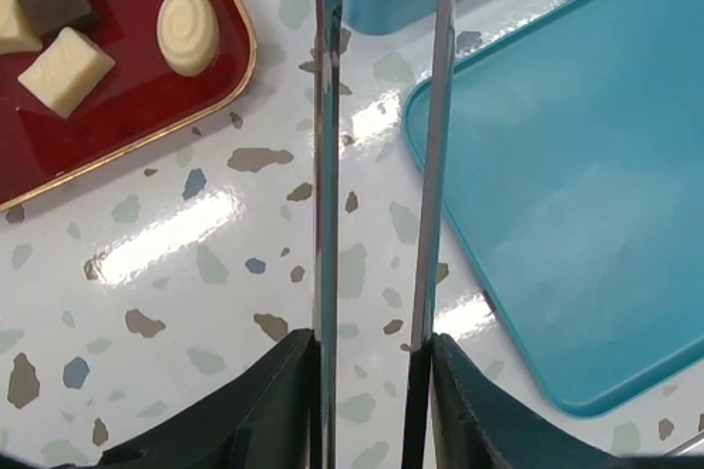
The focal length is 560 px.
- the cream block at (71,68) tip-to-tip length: 3.4 centimetres.
